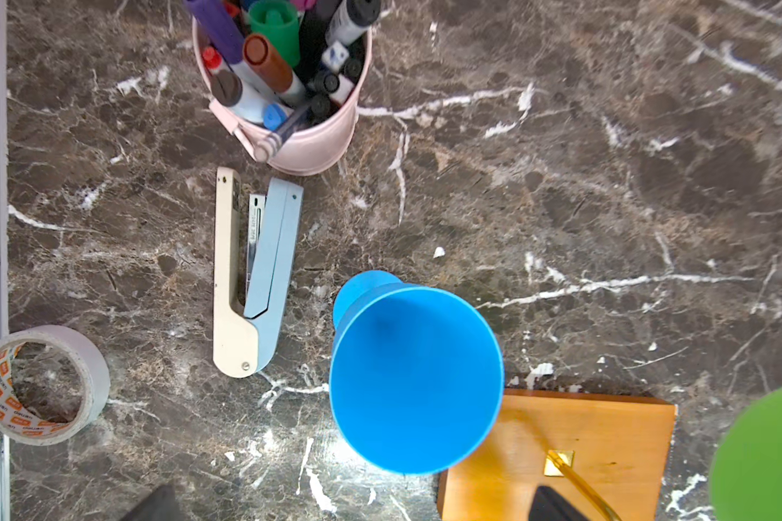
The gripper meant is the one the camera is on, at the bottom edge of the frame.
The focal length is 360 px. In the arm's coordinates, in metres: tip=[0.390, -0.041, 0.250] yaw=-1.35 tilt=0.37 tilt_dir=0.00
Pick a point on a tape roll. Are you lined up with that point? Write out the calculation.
Tape roll: pixel (11, 418)
Where the gripper would land: (339, 399)
Gap right in the picture ≈ -0.268 m
Gap up in the picture ≈ -0.064 m
Picture right, in the arm's axes = (cos(yaw), sin(yaw)) = (cos(-1.35), sin(-1.35)) = (0.219, -0.976)
Picture up, in the arm's axes = (-sin(yaw), cos(yaw)) = (0.976, 0.219)
Move = gap right · picture right + gap up · picture up = -0.268 · (0.219, -0.976) + (-0.064) · (0.976, 0.219) = (-0.121, 0.248) m
Target = tip + move = (0.390, -0.041) + (-0.121, 0.248) = (0.269, 0.207) m
Length of the move = √((-0.121)² + 0.248²) = 0.276 m
Lined up (within 0.02 m)? 0.276 ≥ 0.02, so no
